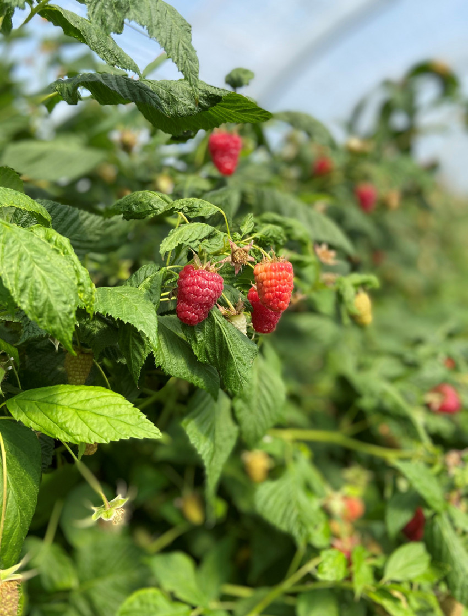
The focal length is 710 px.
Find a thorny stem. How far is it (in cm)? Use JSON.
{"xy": [339, 441], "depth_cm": 51.3}
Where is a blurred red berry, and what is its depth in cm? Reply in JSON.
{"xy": [224, 150], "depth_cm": 40.3}
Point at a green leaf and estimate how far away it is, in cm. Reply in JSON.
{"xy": [165, 100], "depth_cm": 28.9}
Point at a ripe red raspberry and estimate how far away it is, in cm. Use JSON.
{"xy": [197, 293], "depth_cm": 27.2}
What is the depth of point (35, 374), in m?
0.303
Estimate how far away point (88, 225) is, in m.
0.355
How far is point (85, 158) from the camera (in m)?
0.526
